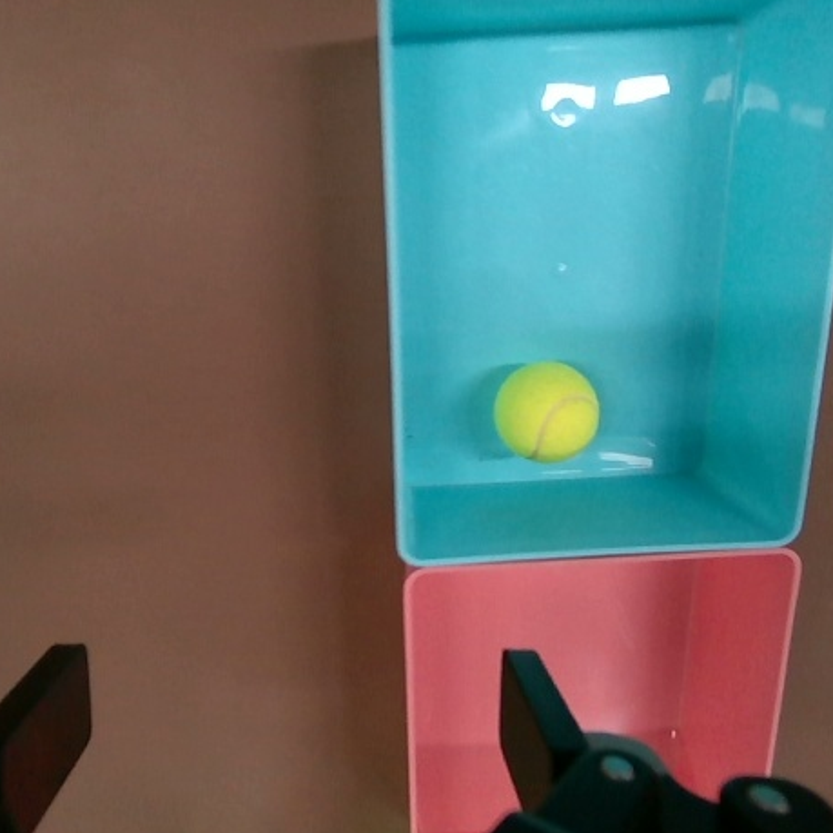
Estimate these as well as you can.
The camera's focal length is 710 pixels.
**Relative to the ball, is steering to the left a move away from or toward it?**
Away from

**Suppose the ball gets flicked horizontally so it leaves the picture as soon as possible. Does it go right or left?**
Right

